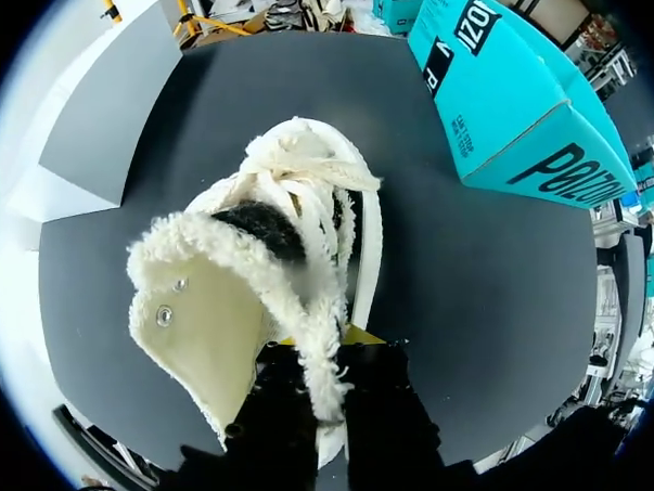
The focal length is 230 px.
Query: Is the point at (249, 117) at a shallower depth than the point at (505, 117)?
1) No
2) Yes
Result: 1
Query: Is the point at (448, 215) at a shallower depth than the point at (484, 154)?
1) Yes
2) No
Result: 2
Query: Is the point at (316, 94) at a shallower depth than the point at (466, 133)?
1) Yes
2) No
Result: 2
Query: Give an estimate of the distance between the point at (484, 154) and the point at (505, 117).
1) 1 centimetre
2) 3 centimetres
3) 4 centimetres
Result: 3
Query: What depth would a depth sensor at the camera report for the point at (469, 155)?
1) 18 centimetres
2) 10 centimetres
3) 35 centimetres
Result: 1
